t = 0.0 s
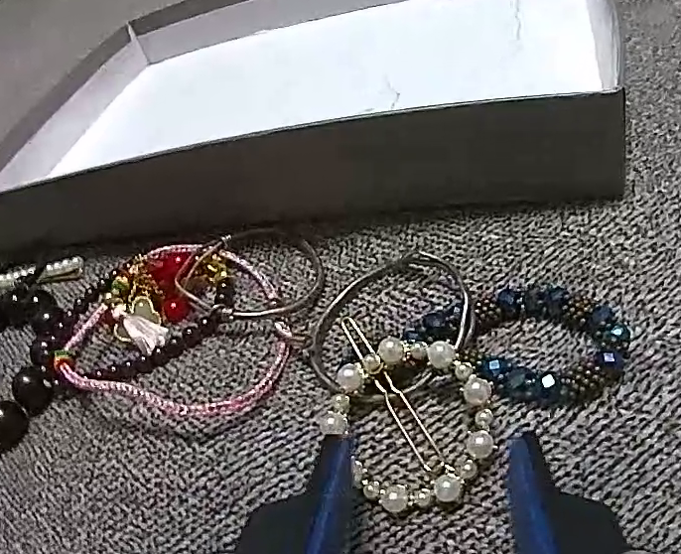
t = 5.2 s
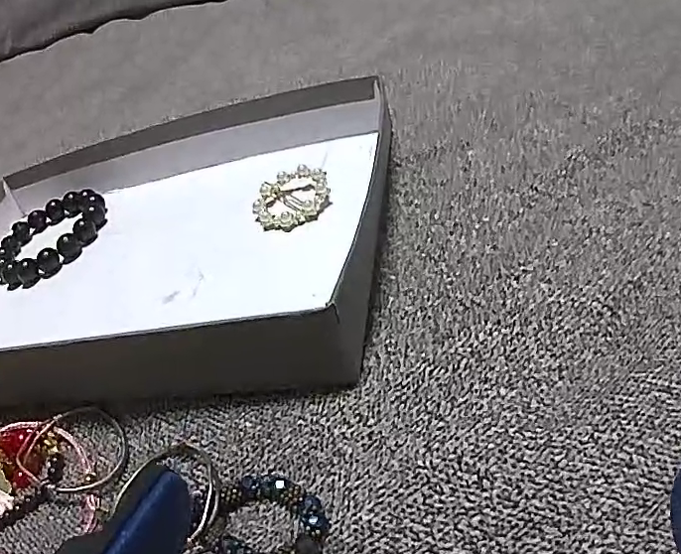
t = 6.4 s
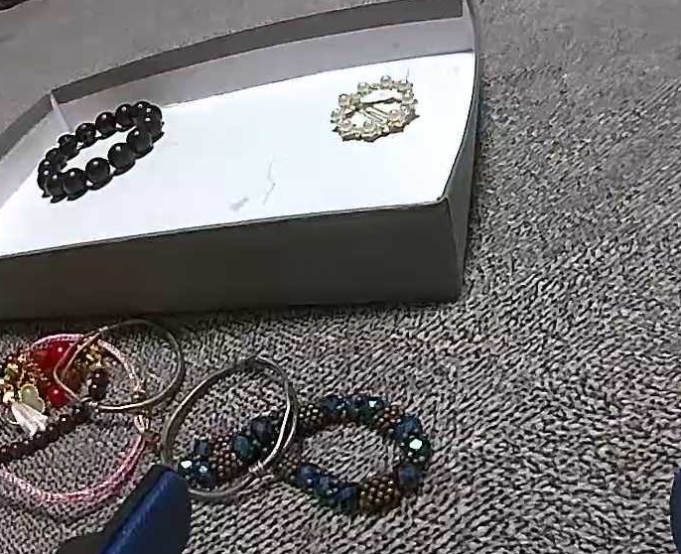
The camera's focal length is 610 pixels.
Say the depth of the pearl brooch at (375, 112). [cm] 27.5 cm
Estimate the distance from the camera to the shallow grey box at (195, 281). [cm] 19.9 cm
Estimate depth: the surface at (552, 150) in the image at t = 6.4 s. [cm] 23.2 cm
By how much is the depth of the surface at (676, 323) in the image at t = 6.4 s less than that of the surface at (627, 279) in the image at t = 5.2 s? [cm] 5.8 cm
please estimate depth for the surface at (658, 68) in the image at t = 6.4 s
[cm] 26.4 cm
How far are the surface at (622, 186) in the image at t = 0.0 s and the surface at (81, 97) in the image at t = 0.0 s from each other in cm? 31.3 cm
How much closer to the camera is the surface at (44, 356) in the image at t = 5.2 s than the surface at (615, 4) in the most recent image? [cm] 11.5 cm
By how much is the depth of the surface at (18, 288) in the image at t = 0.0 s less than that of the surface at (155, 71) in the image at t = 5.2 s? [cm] 35.0 cm
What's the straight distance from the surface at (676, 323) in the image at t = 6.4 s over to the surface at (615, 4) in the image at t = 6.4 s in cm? 27.1 cm
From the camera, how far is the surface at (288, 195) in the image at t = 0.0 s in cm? 19.8 cm
